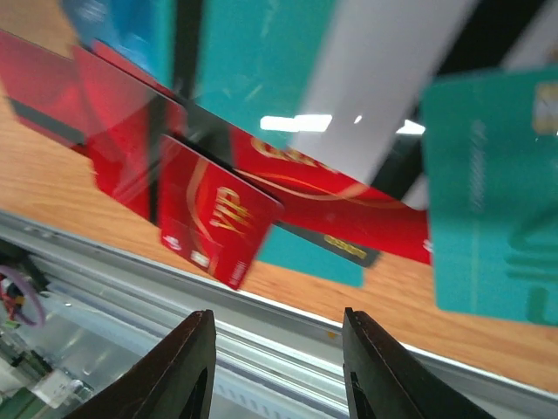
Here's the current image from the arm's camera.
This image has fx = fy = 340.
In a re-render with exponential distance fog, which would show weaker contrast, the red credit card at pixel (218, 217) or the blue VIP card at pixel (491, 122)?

the red credit card

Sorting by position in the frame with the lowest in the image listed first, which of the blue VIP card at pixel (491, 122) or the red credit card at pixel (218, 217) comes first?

the red credit card

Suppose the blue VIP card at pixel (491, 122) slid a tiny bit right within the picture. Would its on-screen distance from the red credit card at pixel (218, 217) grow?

yes

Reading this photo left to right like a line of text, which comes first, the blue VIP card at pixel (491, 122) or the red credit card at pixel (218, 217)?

the red credit card

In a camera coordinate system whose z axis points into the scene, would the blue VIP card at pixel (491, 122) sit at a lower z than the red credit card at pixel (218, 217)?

yes

